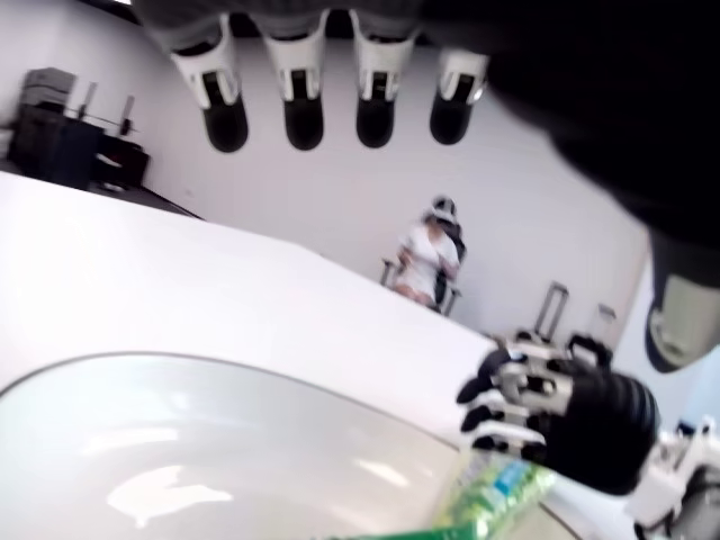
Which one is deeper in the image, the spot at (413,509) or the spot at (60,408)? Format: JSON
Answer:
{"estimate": "spot at (413,509)"}
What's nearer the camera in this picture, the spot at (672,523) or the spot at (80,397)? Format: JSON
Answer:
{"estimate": "spot at (80,397)"}
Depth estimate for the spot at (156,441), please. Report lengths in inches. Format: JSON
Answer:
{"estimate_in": 5.2}
